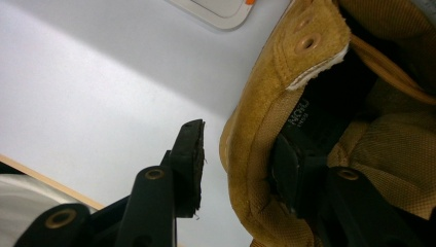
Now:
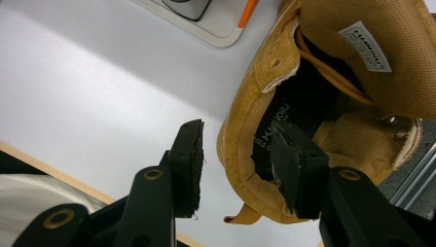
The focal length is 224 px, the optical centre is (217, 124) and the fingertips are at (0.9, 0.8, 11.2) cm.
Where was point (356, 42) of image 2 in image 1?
[434, 11]
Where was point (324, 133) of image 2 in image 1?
[356, 137]
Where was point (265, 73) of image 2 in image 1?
[292, 59]
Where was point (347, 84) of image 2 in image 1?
[400, 76]
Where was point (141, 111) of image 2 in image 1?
[131, 107]
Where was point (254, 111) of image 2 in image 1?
[273, 117]
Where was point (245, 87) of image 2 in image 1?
[259, 81]
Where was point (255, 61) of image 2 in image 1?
[273, 42]
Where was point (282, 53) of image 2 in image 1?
[318, 27]
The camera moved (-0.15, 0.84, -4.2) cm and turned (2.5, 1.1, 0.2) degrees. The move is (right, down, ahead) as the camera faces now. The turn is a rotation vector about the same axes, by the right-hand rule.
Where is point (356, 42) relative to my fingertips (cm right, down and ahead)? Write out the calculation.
Same point in image 1: (434, 11)
Lens distortion: too large to triangulate
Depth by eye ≈ 12.4 cm
Right of the camera = (x - centre x) * depth / focal length = (356 - 217) * 12.4 / 224 = 7.7 cm
Down from the camera = (y - centre y) * depth / focal length = (42 - 124) * 12.4 / 224 = -4.5 cm
Offset = (right, down, depth) - fingertips = (7.7, -4.5, 12.4) - (0.9, 0.8, 11.2) = (6.8, -5.3, 1.2) cm
Is that point where the fingertips would close? no
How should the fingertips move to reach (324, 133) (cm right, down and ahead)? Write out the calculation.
Same point in image 1: (356, 137)
Lens distortion: small
With the camera's turn undone = (356, 137) rotated by (-2.5, -1.1, -0.2) degrees = (351, 146)
Disparity in x = 351 - 324 = 27 px
Pixels from centre = 351 - 217 = 134 px
Depth = (focal length * move right - pixels from centre * move ahead) / disparity = (224 * (-0.15) - 134 * (-4.2)) / 27 = (-33.6 - (-562.8)) / 27 = 529.2 / 27 = 19.6 cm
Right of the camera = (x - centre x) * depth / focal length = (324 - 217) * 19.6 / 224 = 9.4 cm
Down from the camera = (y - centre y) * depth / focal length = (133 - 124) * 19.6 / 224 = 0.8 cm
Offset = (right, down, depth) - fingertips = (9.4, 0.8, 19.6) - (0.9, 0.8, 11.2) = (8.5, 0.0, 8.4) cm
Is that point where the fingertips would close? no
